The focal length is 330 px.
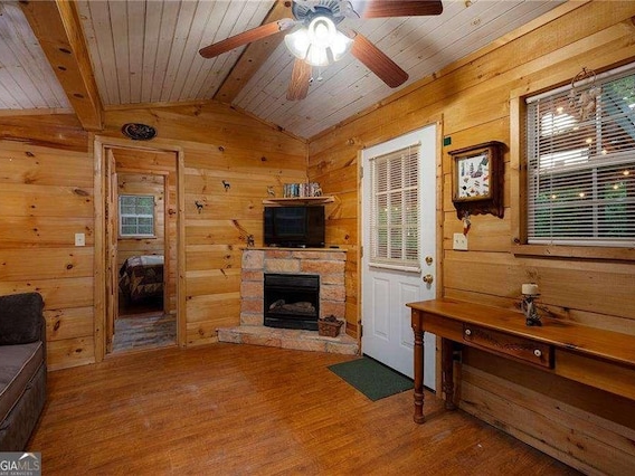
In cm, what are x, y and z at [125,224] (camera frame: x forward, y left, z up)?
(637, 363, 27)

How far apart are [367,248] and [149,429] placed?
7.44 feet

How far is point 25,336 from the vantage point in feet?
8.08

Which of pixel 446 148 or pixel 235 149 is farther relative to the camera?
pixel 235 149

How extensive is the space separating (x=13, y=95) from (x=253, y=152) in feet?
7.01

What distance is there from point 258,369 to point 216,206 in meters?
1.89

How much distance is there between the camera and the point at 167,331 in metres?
4.29

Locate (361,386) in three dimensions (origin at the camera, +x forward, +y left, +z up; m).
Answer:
(2.71, -0.37, -1.22)

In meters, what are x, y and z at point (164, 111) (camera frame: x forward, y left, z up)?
(3.63, 1.65, 1.38)

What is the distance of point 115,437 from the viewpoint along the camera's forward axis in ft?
6.87

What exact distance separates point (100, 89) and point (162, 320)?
3105 millimetres

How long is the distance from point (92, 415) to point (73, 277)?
1.45m

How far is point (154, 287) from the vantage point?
5.58 metres

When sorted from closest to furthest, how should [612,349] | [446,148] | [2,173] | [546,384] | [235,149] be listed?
[612,349]
[546,384]
[446,148]
[2,173]
[235,149]

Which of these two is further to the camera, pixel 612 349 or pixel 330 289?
pixel 330 289

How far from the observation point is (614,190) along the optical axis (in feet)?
5.24

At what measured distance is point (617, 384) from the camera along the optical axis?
128 centimetres

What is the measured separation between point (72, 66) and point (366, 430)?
9.40 ft

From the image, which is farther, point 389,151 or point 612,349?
point 389,151

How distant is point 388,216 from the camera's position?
3056 millimetres

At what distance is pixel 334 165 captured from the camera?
382 cm

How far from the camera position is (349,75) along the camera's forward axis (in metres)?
2.90

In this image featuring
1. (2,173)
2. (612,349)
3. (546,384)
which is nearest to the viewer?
(612,349)
